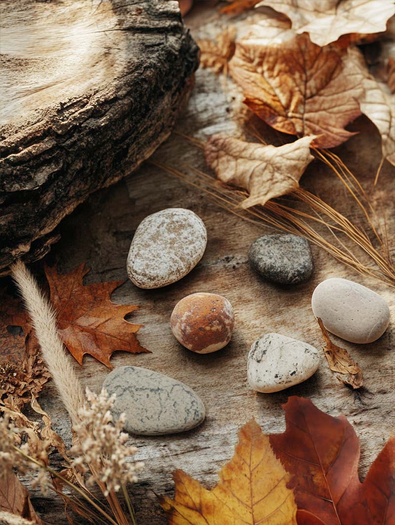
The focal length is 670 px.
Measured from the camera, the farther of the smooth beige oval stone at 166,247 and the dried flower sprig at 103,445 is the smooth beige oval stone.
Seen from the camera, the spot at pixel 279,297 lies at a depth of 39.5 cm.
